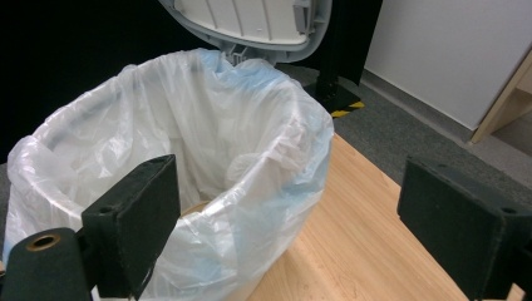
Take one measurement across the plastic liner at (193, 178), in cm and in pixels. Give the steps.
Real span ≈ 24.1 cm
Opposite edges: (17, 143), (316, 203)
Span in pixels = sqrt((316 - 17)^2 + (203 - 143)^2) = 305 px
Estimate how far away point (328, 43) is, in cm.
146.6
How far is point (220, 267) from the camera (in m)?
0.165
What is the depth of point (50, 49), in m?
0.701
